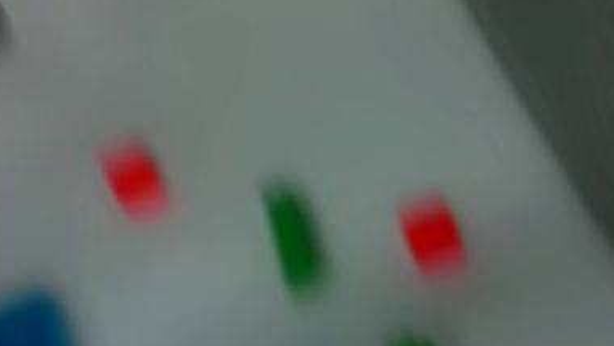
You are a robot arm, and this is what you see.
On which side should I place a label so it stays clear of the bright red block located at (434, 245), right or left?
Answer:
left
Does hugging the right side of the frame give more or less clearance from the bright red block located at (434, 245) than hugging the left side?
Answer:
less
